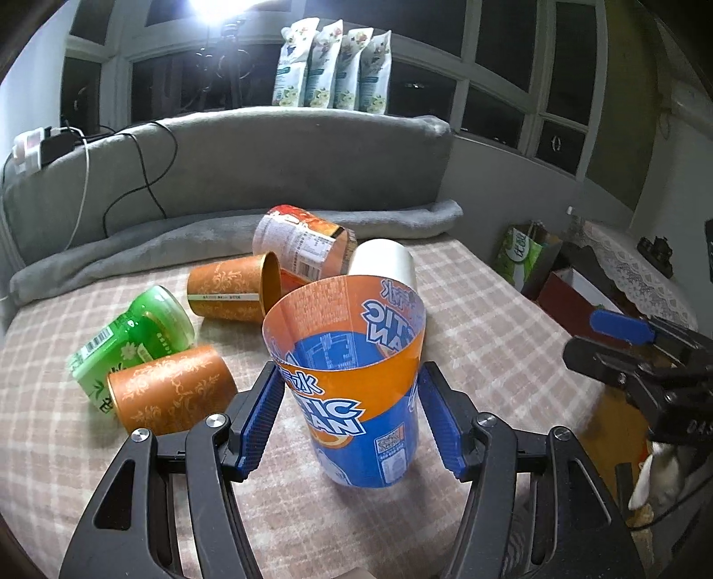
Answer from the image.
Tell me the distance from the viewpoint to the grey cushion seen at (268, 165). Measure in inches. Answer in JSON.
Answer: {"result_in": 13.8}
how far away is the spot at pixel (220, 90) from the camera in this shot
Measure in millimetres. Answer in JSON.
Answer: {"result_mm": 325}
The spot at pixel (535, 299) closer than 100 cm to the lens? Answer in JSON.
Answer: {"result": true}
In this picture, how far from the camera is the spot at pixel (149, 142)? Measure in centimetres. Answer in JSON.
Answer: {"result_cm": 25.0}
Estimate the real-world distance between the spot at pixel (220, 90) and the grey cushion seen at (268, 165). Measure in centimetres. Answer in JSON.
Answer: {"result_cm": 19.0}
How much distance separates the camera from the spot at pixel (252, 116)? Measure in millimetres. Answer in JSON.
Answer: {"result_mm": 298}
